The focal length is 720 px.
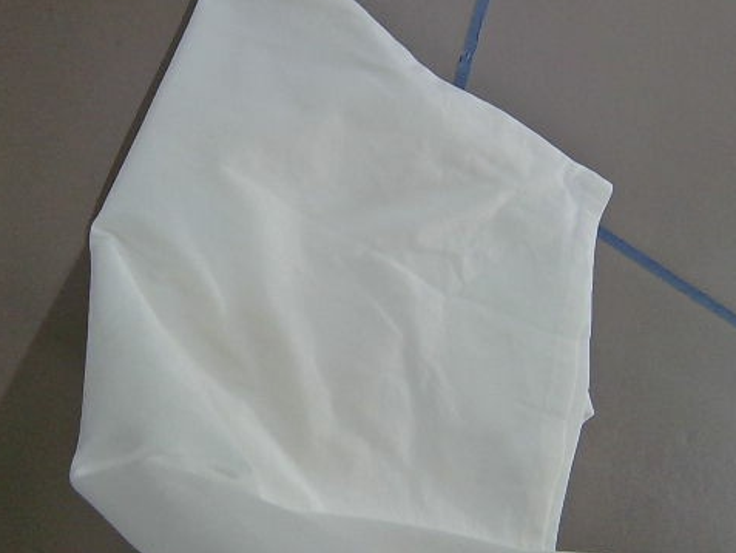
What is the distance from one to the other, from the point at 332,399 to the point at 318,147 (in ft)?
0.464

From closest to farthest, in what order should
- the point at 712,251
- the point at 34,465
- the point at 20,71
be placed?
the point at 34,465
the point at 20,71
the point at 712,251

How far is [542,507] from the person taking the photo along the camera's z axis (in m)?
0.451

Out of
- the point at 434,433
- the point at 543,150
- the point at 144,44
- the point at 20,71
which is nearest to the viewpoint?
the point at 20,71

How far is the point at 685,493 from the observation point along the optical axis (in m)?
0.530

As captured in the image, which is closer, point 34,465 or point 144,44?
point 34,465

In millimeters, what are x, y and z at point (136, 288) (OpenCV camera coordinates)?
(-111, 6, 340)

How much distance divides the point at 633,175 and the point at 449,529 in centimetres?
30.9

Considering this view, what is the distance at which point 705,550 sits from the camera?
1.741ft

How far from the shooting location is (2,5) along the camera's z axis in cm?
33.4

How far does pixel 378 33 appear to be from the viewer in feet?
1.458

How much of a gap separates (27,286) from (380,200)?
0.656ft

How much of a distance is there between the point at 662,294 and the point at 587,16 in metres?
0.222

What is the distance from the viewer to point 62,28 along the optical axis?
0.348 m

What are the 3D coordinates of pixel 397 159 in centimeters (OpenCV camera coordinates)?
(1.8, -7.1, 43.7)

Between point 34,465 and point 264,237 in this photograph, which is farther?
point 264,237

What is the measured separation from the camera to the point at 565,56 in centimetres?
54.4

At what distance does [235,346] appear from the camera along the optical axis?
1.178ft

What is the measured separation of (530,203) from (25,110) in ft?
1.039

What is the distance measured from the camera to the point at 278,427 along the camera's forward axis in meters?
0.364

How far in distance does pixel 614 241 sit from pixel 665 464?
163mm

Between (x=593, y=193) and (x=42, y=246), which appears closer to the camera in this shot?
(x=42, y=246)

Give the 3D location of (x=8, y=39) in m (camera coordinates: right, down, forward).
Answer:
(-0.171, -0.113, 0.333)
